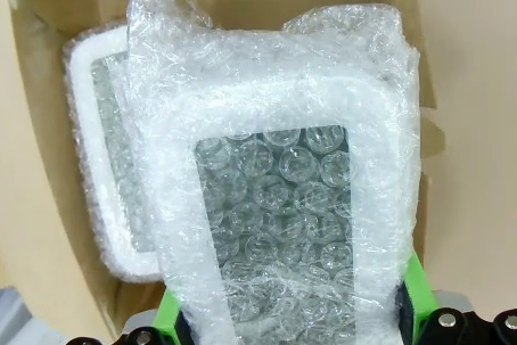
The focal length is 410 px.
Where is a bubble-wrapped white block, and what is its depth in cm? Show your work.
Position in the image: (262, 240)
Opposite edges: (145, 189), (416, 184)
Apparent span = √((416 − 145)² + (189 − 184)²) = 271 px
Physical span ≈ 7.5 cm
Distance from the camera = focal length × physical span / apparent span = 410 × 7.5 / 271 = 11.3 cm
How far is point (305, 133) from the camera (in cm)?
10.3
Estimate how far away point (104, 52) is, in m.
0.197
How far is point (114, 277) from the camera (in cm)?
22.9
